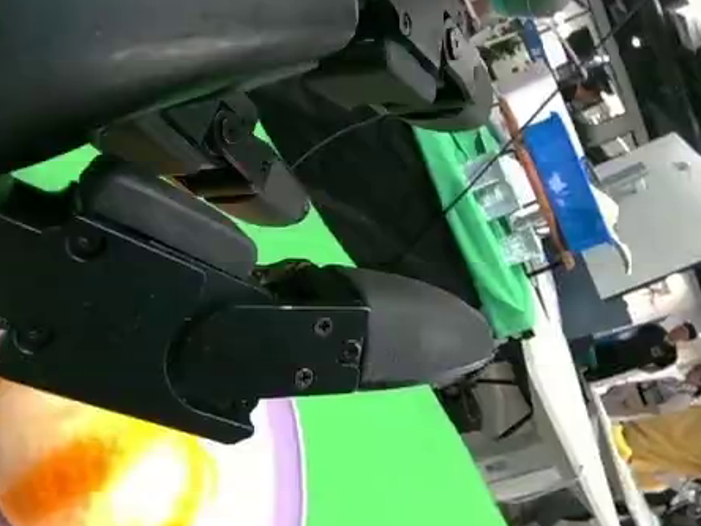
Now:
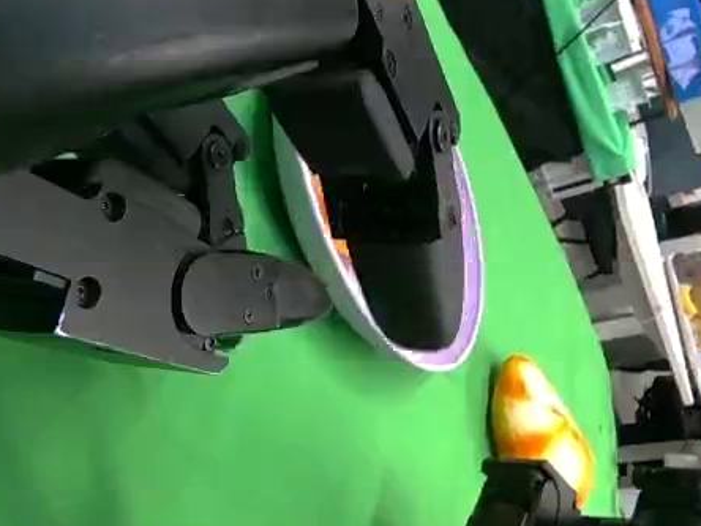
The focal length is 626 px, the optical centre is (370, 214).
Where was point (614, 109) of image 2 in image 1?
[510, 263]
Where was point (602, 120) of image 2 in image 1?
[497, 276]
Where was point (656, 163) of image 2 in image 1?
[564, 310]
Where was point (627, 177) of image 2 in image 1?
[530, 332]
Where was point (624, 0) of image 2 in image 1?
[506, 158]
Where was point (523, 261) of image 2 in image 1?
[395, 456]
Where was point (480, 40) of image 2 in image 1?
[368, 199]
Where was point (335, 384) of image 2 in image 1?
out of view
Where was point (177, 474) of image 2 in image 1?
out of view
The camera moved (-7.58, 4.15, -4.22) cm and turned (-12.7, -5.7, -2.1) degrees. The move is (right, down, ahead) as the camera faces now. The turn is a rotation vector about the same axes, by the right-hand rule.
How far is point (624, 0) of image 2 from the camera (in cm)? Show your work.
In image 1: (506, 158)
Lens distortion: small
With the camera's turn undone = (506, 158) rotated by (12.7, 5.7, 2.1) degrees = (586, 16)
Shift in x = 586 - 624 = -38 px
Pixels from centre = 586 - 370 = 216 px
Depth = (focal length * move right - pixels from centre * move ahead) / shift = (626 * (-7.58) - 216 * (-4.22)) / (-38) = (-4745.08 - (-911.52)) / (-38) = -3833.56 / (-38) = 100.9 cm
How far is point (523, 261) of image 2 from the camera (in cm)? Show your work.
In image 1: (395, 456)
Lens distortion: small
With the camera's turn undone = (395, 456) rotated by (12.7, 5.7, 2.1) degrees = (449, 310)
Shift in x = 449 - 523 = -74 px
Pixels from centre = 449 - 370 = 79 px
Depth = (focal length * move right - pixels from centre * move ahead) / shift = (626 * (-7.58) - 79 * (-4.22)) / (-74) = (-4745.08 - (-333.38)) / (-74) = -4411.7 / (-74) = 59.6 cm
